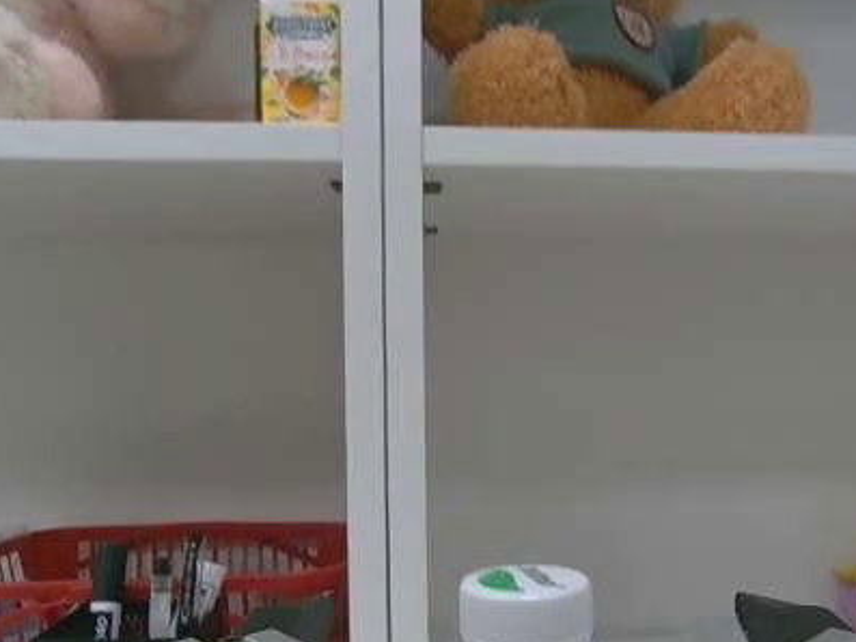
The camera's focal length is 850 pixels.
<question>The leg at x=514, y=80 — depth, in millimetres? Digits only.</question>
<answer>412</answer>
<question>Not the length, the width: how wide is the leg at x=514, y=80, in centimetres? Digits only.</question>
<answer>6.3</answer>
